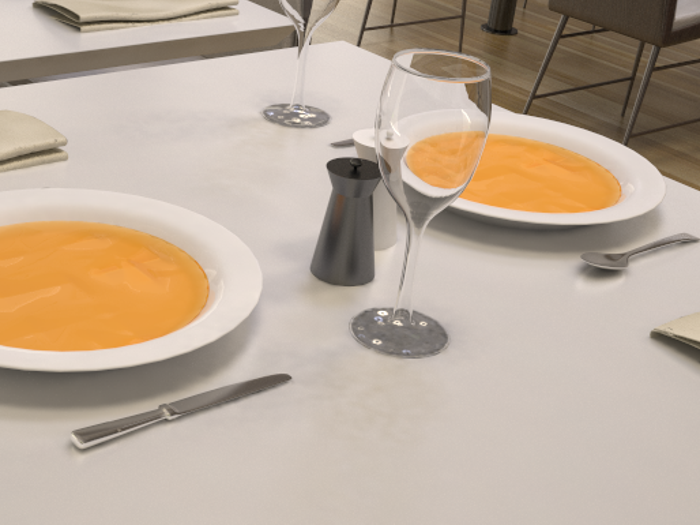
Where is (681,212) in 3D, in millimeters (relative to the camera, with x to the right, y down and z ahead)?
(353, -53, 1316)

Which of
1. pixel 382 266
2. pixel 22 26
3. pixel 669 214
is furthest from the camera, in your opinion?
pixel 22 26

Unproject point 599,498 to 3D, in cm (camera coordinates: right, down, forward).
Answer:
(17, 16, 83)

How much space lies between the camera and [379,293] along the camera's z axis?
1062 millimetres

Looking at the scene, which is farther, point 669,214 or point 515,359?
point 669,214

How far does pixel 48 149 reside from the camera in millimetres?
1256

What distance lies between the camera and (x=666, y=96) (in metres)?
4.37

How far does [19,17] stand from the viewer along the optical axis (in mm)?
1707

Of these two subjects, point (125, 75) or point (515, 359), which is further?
point (125, 75)

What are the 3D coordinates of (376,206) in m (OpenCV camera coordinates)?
(0.02, -0.05, 1.13)

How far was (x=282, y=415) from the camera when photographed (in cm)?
87

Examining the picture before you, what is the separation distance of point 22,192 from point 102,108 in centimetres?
34

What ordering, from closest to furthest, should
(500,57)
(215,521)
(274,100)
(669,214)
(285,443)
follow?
1. (215,521)
2. (285,443)
3. (669,214)
4. (274,100)
5. (500,57)

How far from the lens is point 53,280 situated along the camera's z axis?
0.97 m

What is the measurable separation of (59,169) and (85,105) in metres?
0.20

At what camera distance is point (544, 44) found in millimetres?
4820

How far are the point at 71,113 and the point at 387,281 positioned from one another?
497mm

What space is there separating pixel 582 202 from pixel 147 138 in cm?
48

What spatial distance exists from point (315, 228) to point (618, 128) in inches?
117

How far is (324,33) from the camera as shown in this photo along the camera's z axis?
4.63m

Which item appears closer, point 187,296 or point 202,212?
point 187,296

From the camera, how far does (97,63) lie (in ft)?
5.39

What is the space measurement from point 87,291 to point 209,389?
0.48ft
